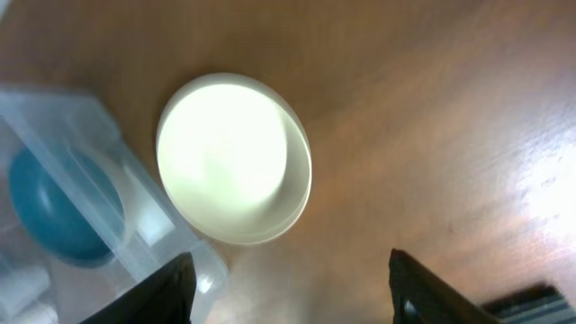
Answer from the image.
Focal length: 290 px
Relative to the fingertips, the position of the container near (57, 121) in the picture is higher.
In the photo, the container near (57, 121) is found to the left of the gripper.
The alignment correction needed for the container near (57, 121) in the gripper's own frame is 28 centimeters left and 3 centimeters down.
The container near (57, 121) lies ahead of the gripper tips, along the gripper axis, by 27 centimeters.
